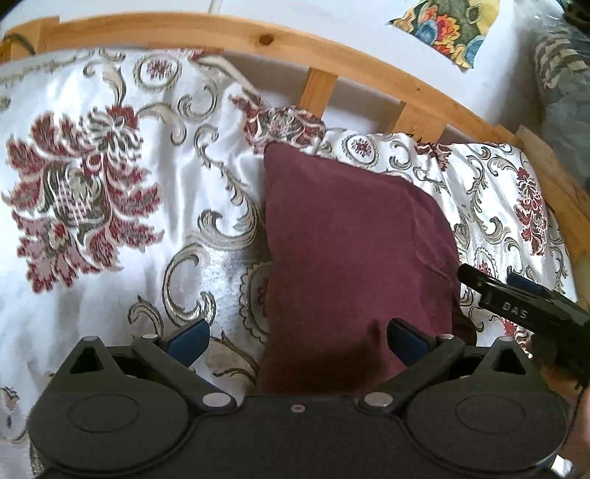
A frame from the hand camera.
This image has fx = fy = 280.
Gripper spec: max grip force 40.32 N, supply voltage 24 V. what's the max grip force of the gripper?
The gripper's max grip force is 40.32 N.
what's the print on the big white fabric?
dark red floral motifs and scrolls
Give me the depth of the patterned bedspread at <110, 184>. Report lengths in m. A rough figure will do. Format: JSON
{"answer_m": 0.20}
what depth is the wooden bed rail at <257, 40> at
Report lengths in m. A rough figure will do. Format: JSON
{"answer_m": 0.31}
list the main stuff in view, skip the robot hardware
maroon cloth, patterned bedspread, wooden headboard, colorful fabric piece
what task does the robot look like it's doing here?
It seems to be handling or folding a maroon cloth item on a bed.
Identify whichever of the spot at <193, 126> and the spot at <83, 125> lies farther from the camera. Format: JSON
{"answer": "spot at <193, 126>"}
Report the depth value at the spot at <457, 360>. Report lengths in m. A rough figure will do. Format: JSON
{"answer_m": 0.08}
